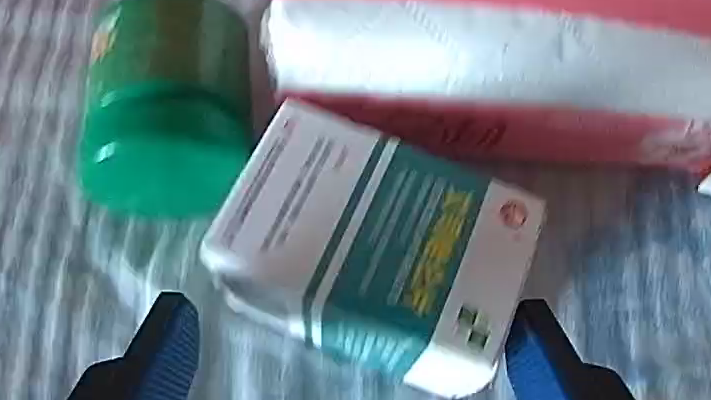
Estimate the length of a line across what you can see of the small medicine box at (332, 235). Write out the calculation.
Physical span: about 5.7 cm
Edge pixels: (228, 193), (514, 310)
Span in the image = sqrt((514 - 228)^2 + (310 - 193)^2) = 309 px
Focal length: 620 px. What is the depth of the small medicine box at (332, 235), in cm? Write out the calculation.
Distance from the camera = focal length * physical span / span in the image = 620 * 5.7 / 309 = 11.4 cm
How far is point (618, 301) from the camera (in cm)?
14.1
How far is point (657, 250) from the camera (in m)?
0.147
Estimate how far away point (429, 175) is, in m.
0.116
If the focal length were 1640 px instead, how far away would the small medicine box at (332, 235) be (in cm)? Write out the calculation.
Distance from the camera = focal length * physical span / span in the image = 1640 * 5.7 / 309 = 30.3 cm
